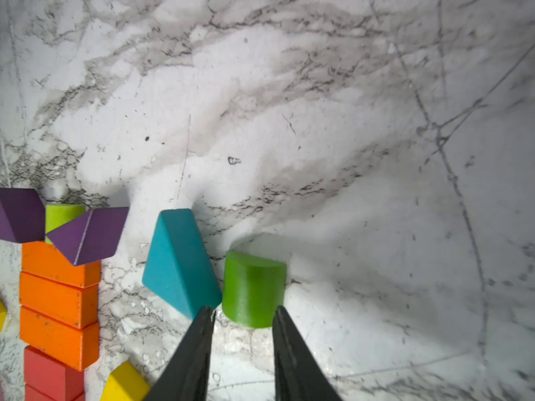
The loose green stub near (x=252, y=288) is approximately 3.3 cm in width.
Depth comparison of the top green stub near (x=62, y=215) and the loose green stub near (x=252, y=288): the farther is the top green stub.
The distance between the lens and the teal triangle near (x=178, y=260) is 12.0 cm.
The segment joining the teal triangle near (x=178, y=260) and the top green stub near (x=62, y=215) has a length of 13.3 cm.
